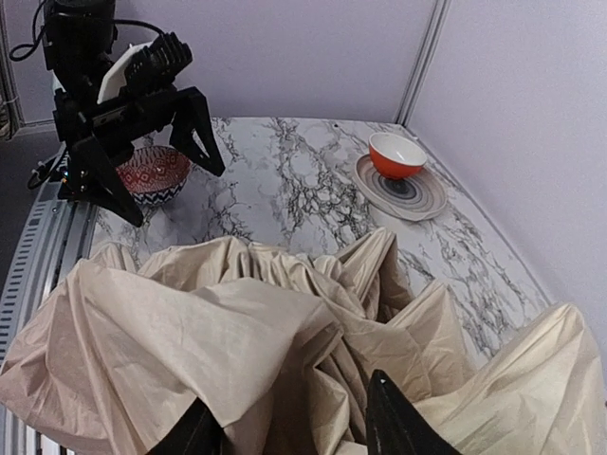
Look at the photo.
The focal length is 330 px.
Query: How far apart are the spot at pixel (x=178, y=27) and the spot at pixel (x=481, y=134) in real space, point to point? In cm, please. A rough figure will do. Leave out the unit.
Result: 70
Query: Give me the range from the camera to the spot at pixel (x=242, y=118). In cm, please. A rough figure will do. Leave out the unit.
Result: 71
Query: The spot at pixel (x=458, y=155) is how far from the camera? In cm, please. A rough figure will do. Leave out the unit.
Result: 70
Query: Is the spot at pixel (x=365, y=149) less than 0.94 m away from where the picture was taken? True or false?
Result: true
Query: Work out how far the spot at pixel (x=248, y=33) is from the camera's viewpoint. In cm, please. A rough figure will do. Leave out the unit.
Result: 63
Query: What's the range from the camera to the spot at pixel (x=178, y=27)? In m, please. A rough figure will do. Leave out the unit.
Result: 0.58
